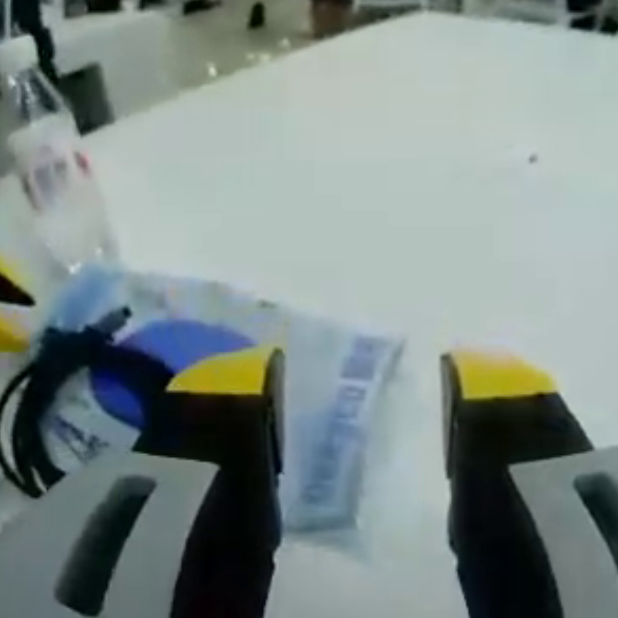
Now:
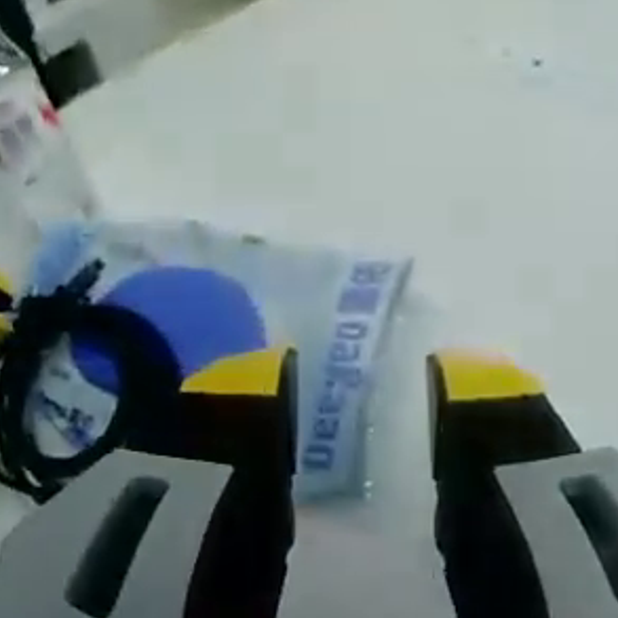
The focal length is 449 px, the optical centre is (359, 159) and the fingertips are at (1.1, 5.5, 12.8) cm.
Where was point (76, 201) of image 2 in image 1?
[97, 241]
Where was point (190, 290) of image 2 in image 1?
[206, 341]
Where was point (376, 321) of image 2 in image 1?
[373, 387]
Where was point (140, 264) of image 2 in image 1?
[161, 314]
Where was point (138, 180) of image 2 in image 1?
[154, 227]
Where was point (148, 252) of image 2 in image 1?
[169, 302]
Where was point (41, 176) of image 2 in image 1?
[65, 212]
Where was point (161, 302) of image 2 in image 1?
[177, 349]
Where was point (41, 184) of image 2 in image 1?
[67, 222]
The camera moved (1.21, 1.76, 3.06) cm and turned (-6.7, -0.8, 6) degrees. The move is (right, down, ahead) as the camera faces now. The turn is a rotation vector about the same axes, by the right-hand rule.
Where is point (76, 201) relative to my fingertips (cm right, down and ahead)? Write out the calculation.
Same point in image 1: (97, 241)
Lens distortion: too large to triangulate
Depth ≈ 27.0 cm
Right of the camera ≈ -19.9 cm
Down from the camera ≈ 3.0 cm
From the fingertips = (right, down, depth) - fingertips = (-19.9, 3.0, 27.0) - (1.1, 5.5, 12.8) = (-21.0, -2.5, 14.2) cm
If I closed now, would that point be between the fingertips? no
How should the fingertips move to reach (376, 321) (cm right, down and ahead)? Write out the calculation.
Same point in image 1: (373, 387)
Lens distortion: too large to triangulate
Depth ≈ 16.1 cm
Right of the camera ≈ 0.6 cm
Down from the camera ≈ 6.1 cm
From the fingertips = (right, down, depth) - fingertips = (0.6, 6.1, 16.1) - (1.1, 5.5, 12.8) = (-0.5, 0.6, 3.3) cm
If I closed now, would that point be between the fingertips? no
